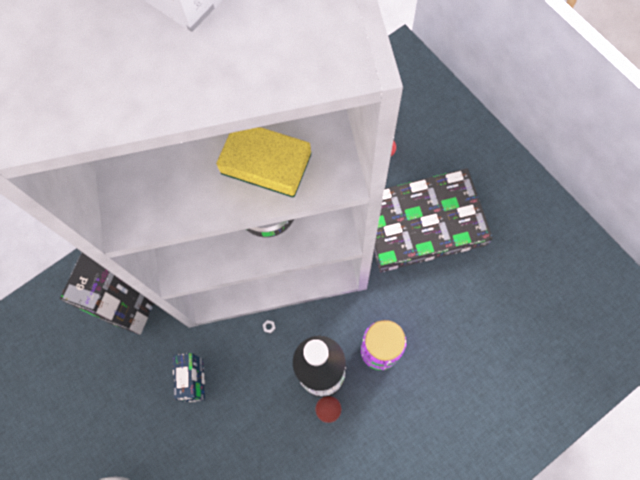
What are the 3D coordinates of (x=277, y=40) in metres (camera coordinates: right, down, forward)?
(-0.033, -0.154, 0.476)

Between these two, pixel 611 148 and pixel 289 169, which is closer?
pixel 289 169

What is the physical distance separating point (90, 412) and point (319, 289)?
1.455ft

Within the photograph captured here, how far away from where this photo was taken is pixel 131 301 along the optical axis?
1.00 m

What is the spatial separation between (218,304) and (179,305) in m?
0.12

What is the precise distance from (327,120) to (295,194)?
9.8 centimetres

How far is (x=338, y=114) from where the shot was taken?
0.70 metres

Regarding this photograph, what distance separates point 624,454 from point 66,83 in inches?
70.99

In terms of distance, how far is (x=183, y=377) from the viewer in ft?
3.20

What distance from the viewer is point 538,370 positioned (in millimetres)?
1046

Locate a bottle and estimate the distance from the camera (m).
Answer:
(319, 367), 0.805 m

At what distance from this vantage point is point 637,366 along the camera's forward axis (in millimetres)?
1042

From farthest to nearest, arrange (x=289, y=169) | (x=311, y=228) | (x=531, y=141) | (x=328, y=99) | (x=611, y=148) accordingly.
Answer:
(x=531, y=141), (x=611, y=148), (x=311, y=228), (x=289, y=169), (x=328, y=99)

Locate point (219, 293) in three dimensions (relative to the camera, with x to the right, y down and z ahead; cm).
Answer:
(-17.8, 9.5, 108.8)

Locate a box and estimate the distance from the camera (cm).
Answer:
[429,220], 108.8 cm

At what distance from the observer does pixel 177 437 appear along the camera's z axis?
1.03m

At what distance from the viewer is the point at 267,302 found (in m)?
1.08

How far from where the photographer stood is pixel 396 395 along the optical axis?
1.04m
